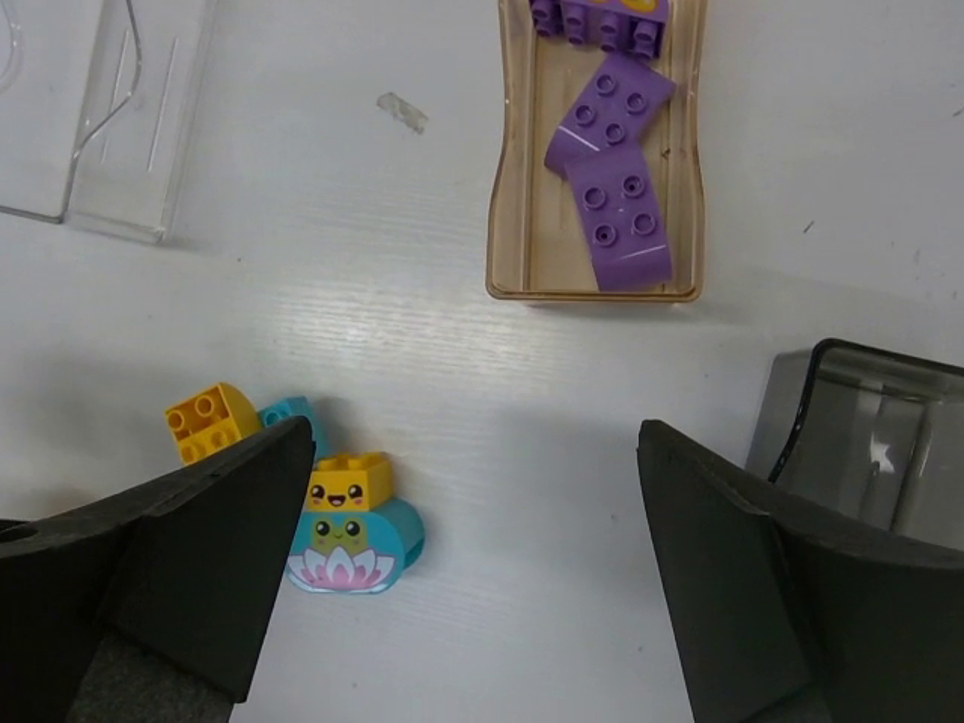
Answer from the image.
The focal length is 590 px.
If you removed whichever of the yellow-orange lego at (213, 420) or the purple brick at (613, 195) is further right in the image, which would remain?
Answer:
the yellow-orange lego
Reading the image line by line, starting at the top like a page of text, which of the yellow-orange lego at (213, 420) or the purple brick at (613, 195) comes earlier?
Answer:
the purple brick
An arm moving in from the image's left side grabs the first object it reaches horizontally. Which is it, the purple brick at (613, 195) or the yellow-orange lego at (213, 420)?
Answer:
the yellow-orange lego
